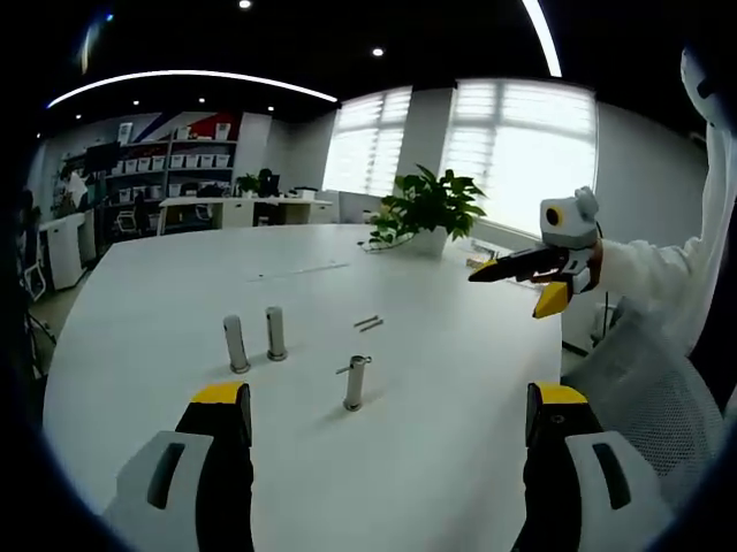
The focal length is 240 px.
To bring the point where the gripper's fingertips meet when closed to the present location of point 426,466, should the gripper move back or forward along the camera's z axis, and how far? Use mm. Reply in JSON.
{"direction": "forward", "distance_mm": 53}

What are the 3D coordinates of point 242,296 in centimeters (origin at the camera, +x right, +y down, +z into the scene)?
(-26.1, 2.8, 39.4)

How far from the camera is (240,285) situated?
0.43 metres

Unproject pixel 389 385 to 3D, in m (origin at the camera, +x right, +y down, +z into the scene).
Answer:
(0.007, 0.123, 0.267)

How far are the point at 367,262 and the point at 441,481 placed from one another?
0.63 metres

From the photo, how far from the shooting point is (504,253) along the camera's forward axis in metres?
1.51

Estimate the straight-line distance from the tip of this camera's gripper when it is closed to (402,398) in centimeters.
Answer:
15.4

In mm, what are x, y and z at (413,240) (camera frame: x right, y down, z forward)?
(119, -159, 961)

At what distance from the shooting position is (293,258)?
64.3 centimetres

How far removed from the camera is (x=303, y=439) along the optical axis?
175 millimetres

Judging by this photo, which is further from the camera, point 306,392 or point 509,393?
point 509,393

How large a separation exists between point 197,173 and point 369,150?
139.86 inches

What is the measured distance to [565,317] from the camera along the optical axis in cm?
188.4

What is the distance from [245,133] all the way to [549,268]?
228.97 inches

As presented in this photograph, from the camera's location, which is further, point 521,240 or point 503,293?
point 521,240

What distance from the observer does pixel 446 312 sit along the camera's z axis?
487 mm

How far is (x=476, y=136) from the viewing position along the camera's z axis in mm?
2254

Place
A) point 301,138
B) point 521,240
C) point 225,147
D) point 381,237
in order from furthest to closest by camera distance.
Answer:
1. point 301,138
2. point 225,147
3. point 521,240
4. point 381,237

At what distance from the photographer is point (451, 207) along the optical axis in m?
0.91

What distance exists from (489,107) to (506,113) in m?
0.21

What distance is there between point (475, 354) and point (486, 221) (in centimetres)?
233.7

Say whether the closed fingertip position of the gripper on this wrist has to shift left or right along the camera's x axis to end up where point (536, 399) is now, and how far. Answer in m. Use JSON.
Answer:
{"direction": "right", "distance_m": 0.064}

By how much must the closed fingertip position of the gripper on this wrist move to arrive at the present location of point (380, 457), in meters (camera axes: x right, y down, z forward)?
(-0.007, 0.097, 0.058)

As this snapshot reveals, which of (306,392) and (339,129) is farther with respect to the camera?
(339,129)

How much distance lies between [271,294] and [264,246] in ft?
1.19

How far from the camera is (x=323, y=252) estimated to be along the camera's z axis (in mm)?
755

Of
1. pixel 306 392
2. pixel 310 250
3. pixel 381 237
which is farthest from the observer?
pixel 381 237
